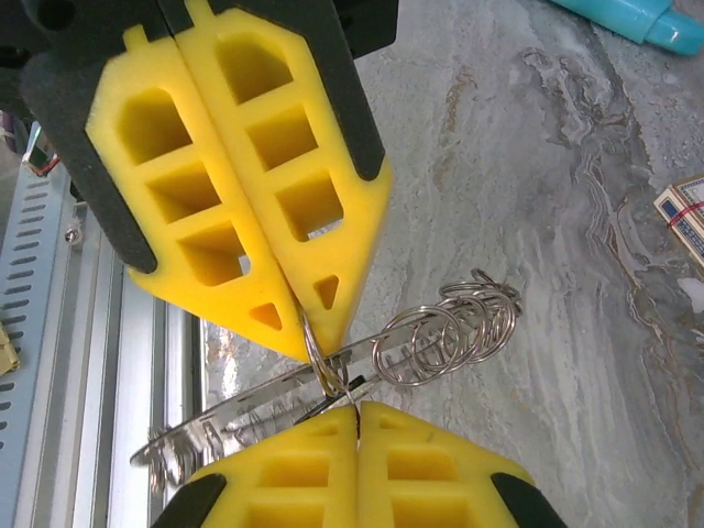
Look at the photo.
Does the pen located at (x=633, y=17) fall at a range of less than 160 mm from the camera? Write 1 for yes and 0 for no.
0
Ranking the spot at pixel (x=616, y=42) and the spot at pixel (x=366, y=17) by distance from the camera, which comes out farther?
spot at pixel (x=616, y=42)
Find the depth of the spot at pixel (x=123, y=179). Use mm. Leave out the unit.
73
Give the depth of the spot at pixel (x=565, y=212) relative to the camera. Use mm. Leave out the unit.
278
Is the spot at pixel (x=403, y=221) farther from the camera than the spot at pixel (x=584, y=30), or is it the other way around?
spot at pixel (x=584, y=30)
